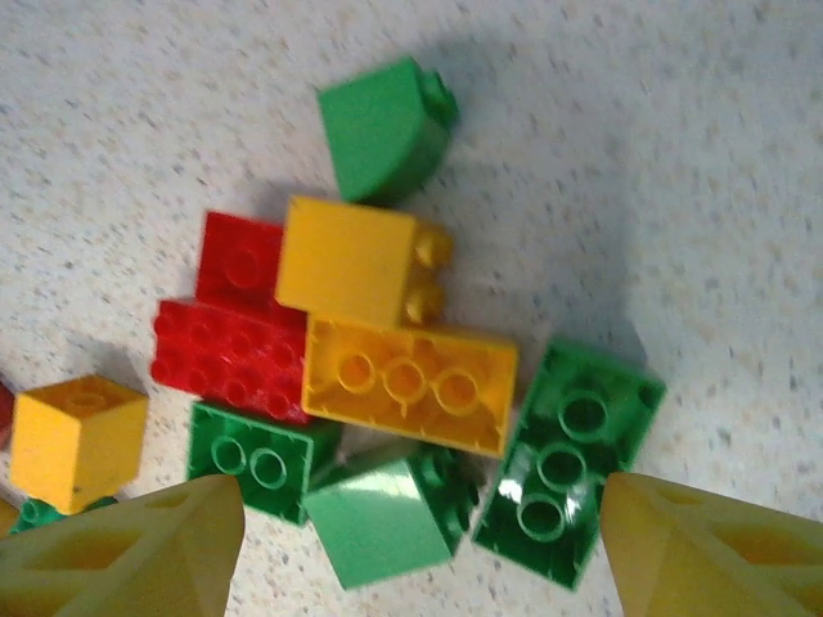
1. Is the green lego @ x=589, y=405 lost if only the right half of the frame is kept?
no
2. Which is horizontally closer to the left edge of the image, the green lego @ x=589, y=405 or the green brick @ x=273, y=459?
the green brick
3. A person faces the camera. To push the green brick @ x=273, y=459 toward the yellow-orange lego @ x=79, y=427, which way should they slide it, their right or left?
right
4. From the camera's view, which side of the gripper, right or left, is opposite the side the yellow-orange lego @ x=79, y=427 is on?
right
